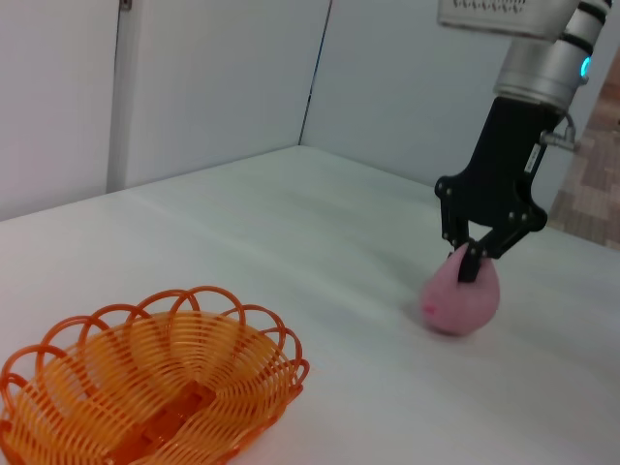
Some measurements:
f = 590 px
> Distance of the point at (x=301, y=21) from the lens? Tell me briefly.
Estimated at 83.6 centimetres.
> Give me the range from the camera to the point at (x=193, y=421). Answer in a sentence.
The camera is 31.7 centimetres from the point at (x=193, y=421).
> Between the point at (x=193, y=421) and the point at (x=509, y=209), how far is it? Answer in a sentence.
It comes to 26.8 centimetres.
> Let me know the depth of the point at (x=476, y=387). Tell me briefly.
Roughly 43.5 centimetres.
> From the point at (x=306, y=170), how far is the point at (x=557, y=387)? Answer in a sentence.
I get 47.8 centimetres.
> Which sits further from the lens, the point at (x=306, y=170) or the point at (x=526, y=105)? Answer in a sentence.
The farther one is the point at (x=306, y=170).
